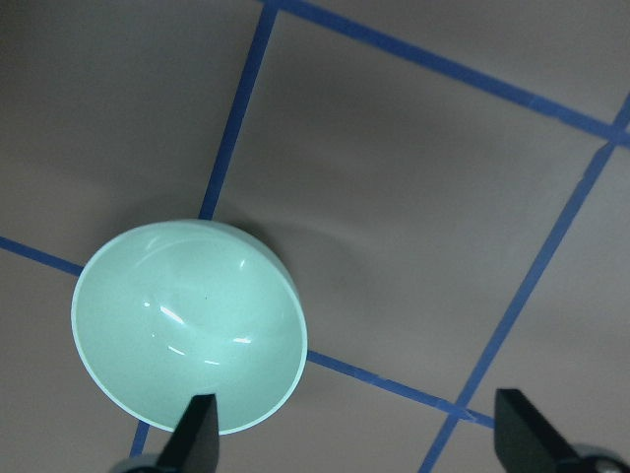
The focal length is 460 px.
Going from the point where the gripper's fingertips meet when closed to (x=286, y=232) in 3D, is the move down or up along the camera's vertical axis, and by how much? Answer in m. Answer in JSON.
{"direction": "up", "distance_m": 0.061}

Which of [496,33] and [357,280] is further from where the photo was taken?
[357,280]

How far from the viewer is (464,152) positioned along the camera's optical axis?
28.9cm

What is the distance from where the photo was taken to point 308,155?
0.30 m

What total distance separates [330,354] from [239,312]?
73 millimetres

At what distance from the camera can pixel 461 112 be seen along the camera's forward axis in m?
0.28

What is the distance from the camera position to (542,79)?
0.28m

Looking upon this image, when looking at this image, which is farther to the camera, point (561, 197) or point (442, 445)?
point (442, 445)

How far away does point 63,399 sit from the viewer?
36.4cm

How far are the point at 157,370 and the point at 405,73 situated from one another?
25.7 centimetres

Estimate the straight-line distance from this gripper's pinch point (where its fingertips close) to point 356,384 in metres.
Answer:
0.19

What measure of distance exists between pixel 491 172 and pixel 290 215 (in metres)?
0.13

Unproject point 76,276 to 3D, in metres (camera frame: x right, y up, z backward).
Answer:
(-0.179, -0.030, -0.335)

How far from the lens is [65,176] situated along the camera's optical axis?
31.2cm

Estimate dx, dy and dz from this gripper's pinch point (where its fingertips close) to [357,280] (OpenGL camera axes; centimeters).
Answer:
(1.5, 2.7, -15.6)

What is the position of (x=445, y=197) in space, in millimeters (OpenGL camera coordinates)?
(82, 25, -297)

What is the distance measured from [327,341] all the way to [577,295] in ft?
0.57

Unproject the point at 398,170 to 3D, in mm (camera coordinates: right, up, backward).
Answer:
(51, 42, -295)

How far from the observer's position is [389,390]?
33.8 centimetres

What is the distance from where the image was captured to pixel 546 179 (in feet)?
0.95

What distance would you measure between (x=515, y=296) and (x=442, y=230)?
7.0cm

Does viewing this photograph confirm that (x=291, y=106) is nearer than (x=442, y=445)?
Yes

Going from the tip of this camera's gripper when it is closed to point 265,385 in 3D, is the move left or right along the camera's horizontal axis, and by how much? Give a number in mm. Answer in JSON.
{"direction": "left", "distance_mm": 48}

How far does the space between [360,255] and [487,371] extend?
128mm

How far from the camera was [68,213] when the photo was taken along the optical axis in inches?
12.55
